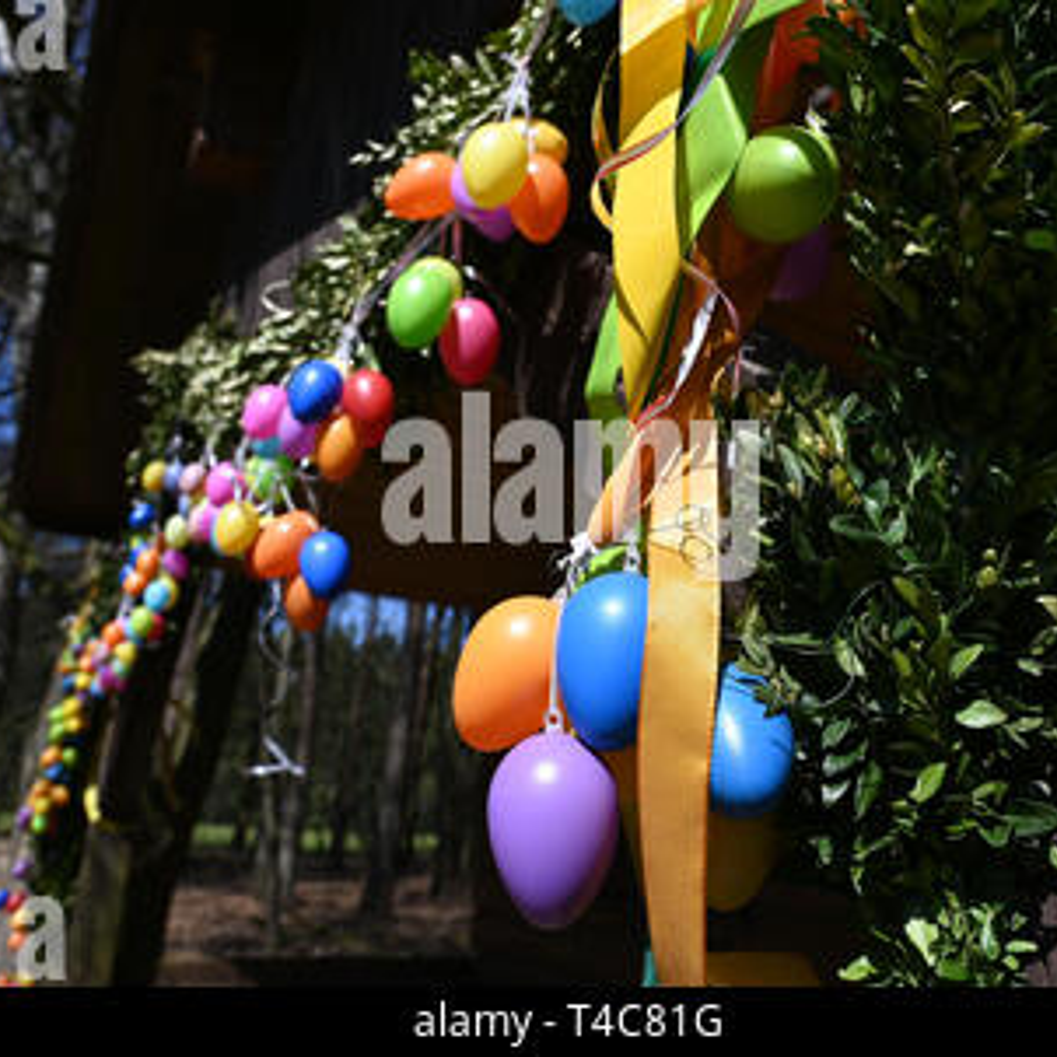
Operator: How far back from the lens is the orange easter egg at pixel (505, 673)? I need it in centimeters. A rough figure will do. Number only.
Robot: 46
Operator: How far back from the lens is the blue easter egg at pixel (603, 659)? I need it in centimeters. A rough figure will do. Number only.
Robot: 42
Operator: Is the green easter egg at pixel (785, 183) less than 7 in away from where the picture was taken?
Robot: no
